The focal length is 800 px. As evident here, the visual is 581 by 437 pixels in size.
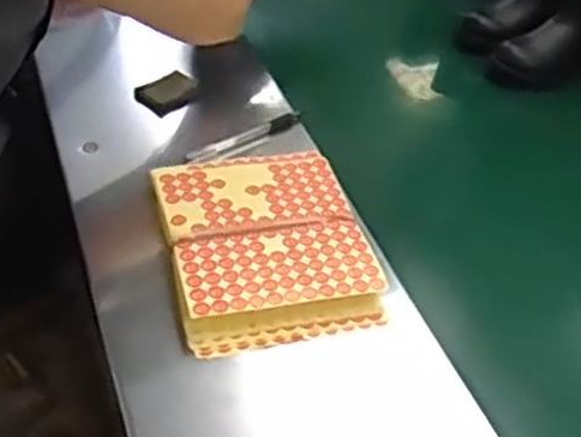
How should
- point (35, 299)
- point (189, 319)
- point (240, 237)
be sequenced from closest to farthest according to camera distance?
1. point (189, 319)
2. point (240, 237)
3. point (35, 299)

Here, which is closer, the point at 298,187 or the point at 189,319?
the point at 189,319

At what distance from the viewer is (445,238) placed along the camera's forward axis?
1048 millimetres

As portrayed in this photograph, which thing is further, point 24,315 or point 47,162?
point 24,315

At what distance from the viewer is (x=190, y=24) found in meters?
0.777

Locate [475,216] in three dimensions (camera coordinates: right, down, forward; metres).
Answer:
(0.239, -0.002, 1.032)

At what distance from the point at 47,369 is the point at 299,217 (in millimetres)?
650

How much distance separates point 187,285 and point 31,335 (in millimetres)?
519

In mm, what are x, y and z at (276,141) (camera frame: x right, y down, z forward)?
(-14, -78, 814)

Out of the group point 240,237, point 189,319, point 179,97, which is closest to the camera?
point 189,319

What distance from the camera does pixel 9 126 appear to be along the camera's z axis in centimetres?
82.0

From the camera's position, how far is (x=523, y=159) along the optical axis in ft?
3.295

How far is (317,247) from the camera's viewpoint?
658 millimetres

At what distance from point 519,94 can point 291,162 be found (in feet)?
1.270

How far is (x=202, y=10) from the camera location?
0.772m

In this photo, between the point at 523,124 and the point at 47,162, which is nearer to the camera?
the point at 47,162

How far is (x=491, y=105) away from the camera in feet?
3.297

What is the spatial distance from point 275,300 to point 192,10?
31.3 centimetres

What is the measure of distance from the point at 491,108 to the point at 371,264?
0.438 metres

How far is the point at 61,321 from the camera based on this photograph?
1045mm

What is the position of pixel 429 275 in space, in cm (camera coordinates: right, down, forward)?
(18.3, 7.5, 105.6)

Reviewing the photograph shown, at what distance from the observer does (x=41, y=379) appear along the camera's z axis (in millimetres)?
1186

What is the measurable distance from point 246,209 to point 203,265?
7.9cm
